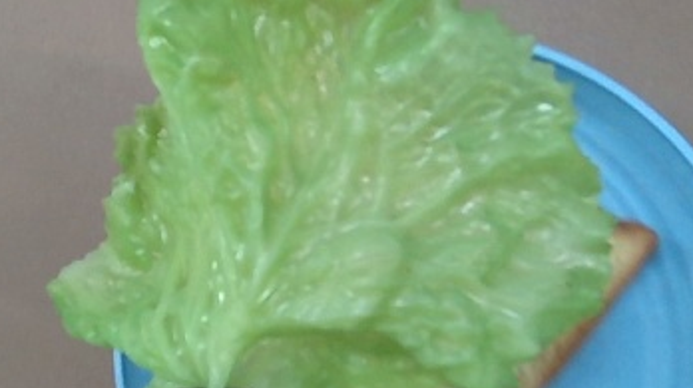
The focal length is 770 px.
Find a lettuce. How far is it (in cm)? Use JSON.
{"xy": [353, 211], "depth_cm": 14.6}
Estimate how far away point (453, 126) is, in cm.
14.7
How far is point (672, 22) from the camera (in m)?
0.252
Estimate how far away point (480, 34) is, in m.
0.146
